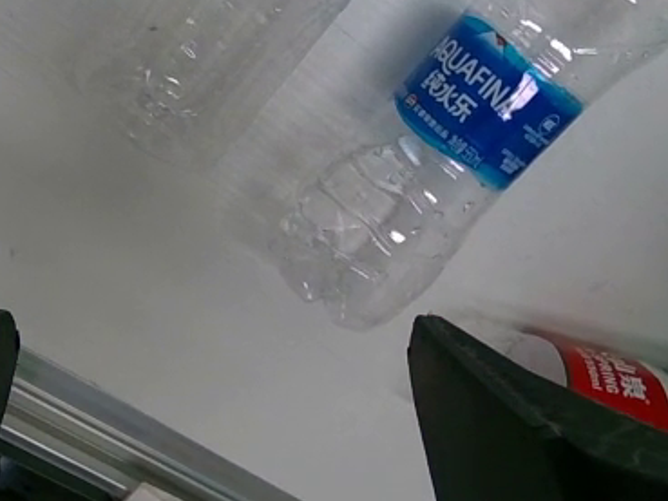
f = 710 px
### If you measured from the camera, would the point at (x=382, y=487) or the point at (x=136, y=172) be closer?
point at (x=136, y=172)

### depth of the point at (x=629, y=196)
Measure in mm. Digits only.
340

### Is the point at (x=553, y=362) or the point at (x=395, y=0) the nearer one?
point at (x=395, y=0)

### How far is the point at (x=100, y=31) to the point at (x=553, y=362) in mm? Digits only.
247

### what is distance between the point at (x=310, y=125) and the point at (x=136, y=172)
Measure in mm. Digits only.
80

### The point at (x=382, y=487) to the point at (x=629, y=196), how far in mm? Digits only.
207

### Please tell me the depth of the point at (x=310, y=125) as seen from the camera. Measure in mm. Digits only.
307

